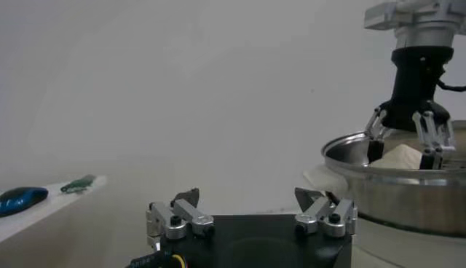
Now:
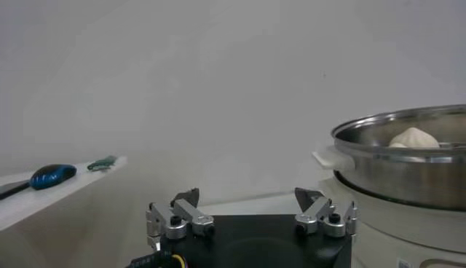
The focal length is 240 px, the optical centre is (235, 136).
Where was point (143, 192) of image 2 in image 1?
[125, 213]
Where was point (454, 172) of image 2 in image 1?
[451, 196]
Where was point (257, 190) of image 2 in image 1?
[245, 209]
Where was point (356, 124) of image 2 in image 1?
[347, 140]
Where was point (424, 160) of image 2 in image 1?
[418, 182]
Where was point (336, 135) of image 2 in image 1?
[327, 153]
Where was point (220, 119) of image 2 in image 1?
[206, 136]
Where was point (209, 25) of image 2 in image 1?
[195, 41]
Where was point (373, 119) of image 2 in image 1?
[363, 135]
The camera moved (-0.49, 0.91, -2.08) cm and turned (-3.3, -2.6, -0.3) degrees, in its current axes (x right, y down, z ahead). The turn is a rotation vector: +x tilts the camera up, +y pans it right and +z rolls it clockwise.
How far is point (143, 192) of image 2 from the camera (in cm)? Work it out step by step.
Same point in image 1: (125, 213)
Lens distortion: small
Without the rotation = (125, 213) rotated by (3.3, 2.6, 0.3) degrees = (139, 196)
Disparity in x = 139 − 143 = -4 px, too small to triangulate
Estimated depth ≈ 74.9 cm
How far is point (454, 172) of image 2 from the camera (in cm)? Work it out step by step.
Same point in image 1: (451, 196)
Lens distortion: small
Without the rotation = (451, 196) rotated by (3.3, 2.6, 0.3) degrees = (468, 185)
Disparity in x = 468 − 454 = 14 px
Pixels from centre = 468 − 235 = 233 px
Depth = (focal length × move right − pixels from centre × move ahead) / disparity = (240 × (-0.49) − 233 × (-2.08)) / 14 = (-117.6 − (-484.64)) / 14 = 367.04 / 14 = 26.2 cm
